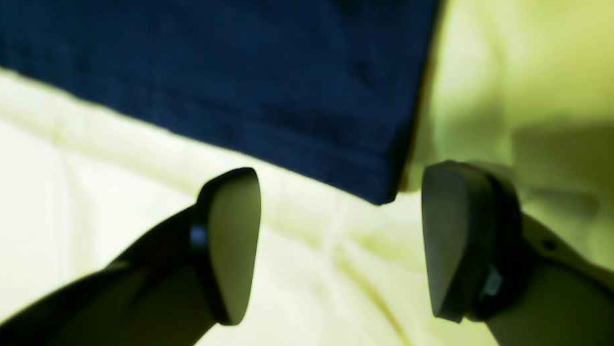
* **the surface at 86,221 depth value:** 29cm.
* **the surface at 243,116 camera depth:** 19cm.
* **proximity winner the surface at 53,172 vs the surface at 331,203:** The surface at 331,203.
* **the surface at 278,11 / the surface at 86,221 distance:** 23cm.
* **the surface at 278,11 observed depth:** 17cm.
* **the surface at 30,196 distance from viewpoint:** 33cm.
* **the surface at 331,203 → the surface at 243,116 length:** 6cm.
